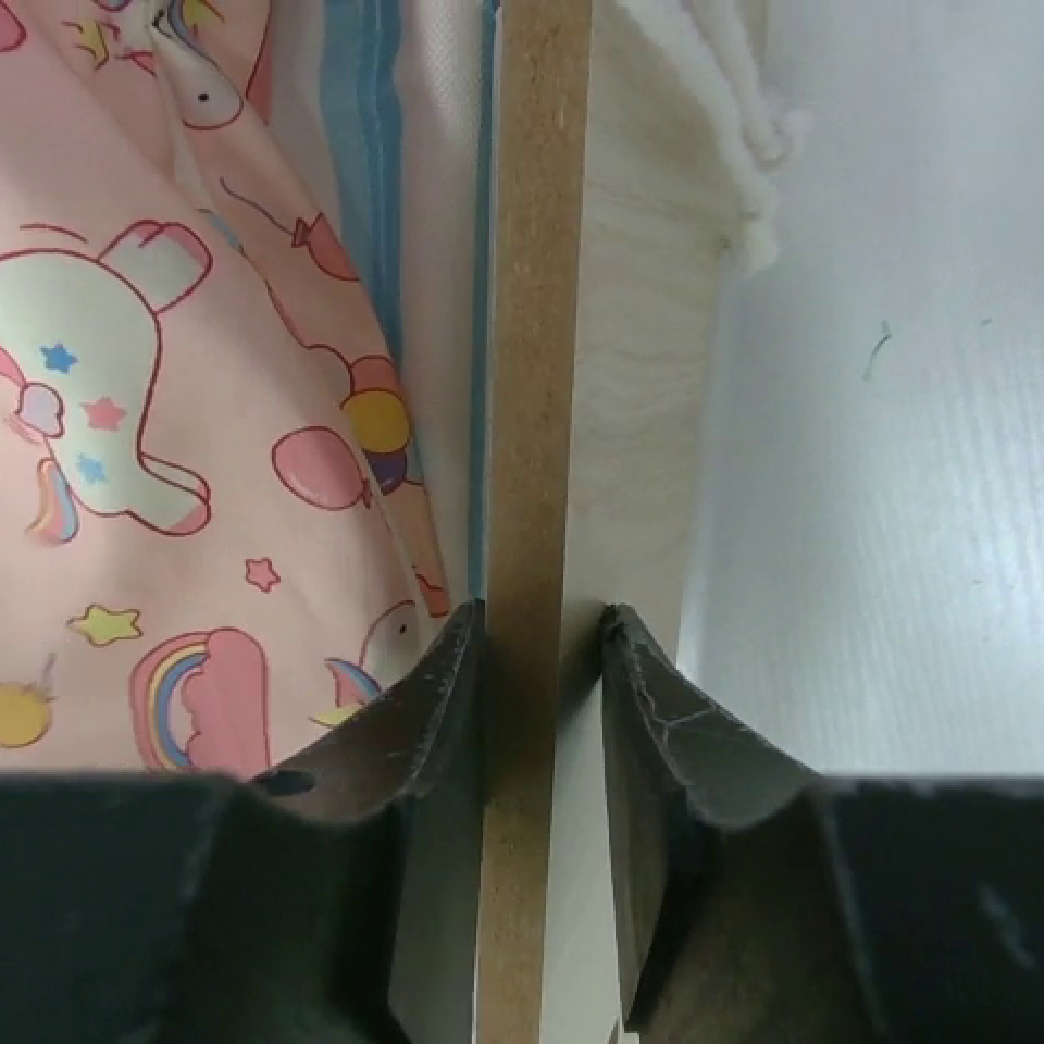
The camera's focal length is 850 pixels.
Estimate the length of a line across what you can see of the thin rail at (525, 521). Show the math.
Real size: about 1.3 cm
Opposite edges: (487, 520), (567, 523)
Size in the image = sqrt((567 - 487)^2 + (523 - 520)^2) = 80 px
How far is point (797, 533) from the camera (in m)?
0.256
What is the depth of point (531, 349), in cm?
12.5
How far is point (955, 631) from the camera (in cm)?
24.7
